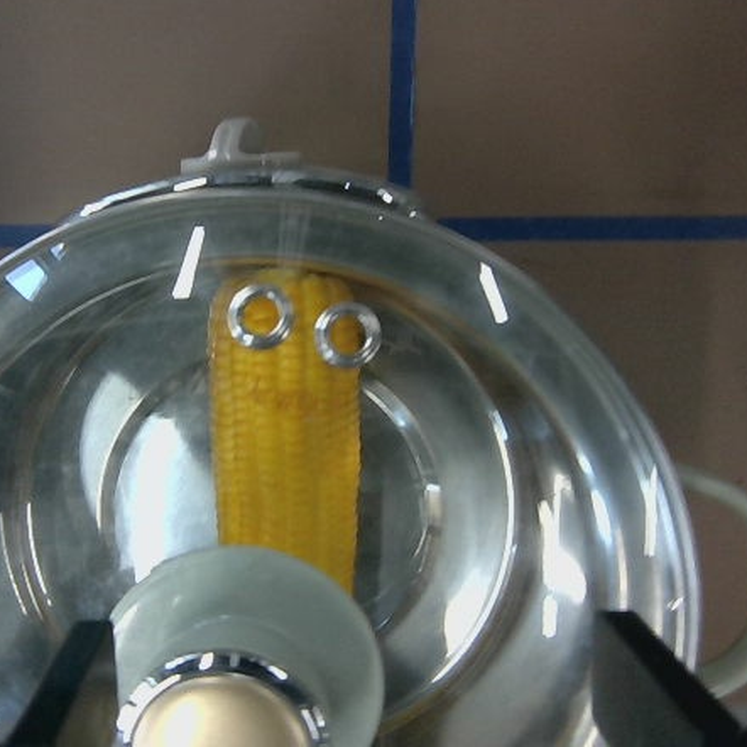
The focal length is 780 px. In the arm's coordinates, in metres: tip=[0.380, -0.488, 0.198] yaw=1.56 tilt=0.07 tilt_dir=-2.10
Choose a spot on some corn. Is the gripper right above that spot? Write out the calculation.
Corn: pixel (283, 408)
Going straight down, the gripper lands at: (347, 588)
Error right in the image ≈ -0.019 m
Error up in the image ≈ 0.033 m
Image right, in the arm's axes = (cos(yaw), sin(yaw)) = (cos(1.56), sin(1.56)) = (0.011, 1.000)
Image up, in the arm's axes = (-sin(yaw), cos(yaw)) = (-1.000, 0.011)
Move = error right × image right + error up × image up = -0.019 × (0.011, 1.000) + 0.033 × (-1.000, 0.011) = (-0.033, -0.019) m
Target = tip + move = (0.380, -0.488) + (-0.033, -0.019) = (0.347, -0.507) m
Length of the move = √((-0.033)² + (-0.019)²) = 0.038 m
Lined up (within 0.02 m)? 0.038 ≥ 0.02, so no
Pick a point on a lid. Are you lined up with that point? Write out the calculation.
Lid: pixel (32, 458)
Going straight down, the gripper lands at: (347, 588)
Error right in the image ≈ -0.108 m
Error up in the image ≈ 0.012 m
Image right, in the arm's axes = (cos(yaw), sin(yaw)) = (cos(1.56), sin(1.56)) = (0.011, 1.000)
Image up, in the arm's axes = (-sin(yaw), cos(yaw)) = (-1.000, 0.011)
Move = error right × image right + error up × image up = -0.108 × (0.011, 1.000) + 0.012 × (-1.000, 0.011) = (-0.013, -0.108) m
Target = tip + move = (0.380, -0.488) + (-0.013, -0.108) = (0.367, -0.596) m
Length of the move = √((-0.013)² + (-0.108)²) = 0.109 m
Lined up (within 0.02 m)? 0.109 ≥ 0.02, so no
